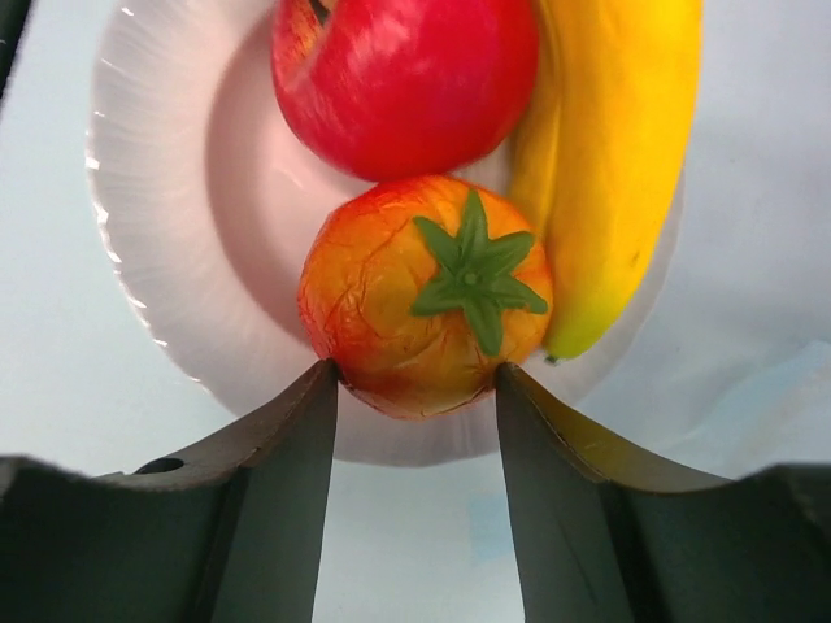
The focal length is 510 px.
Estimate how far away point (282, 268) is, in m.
0.183
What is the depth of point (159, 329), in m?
0.160
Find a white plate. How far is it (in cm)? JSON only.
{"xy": [214, 201], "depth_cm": 17.1}
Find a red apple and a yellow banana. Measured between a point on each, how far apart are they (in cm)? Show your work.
Red apple: at (403, 87), depth ≈ 13.5 cm
Yellow banana: at (601, 135), depth ≈ 14.3 cm
Offset in the image plane ≈ 5.7 cm
Depth offset = 14.3 - 13.5 = 0.8 cm
Straight-line distance = sqrt(offset in the image plane^2 + depth offset^2) = sqrt(5.7^2 + 0.8^2) = 5.8 cm
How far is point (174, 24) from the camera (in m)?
0.156
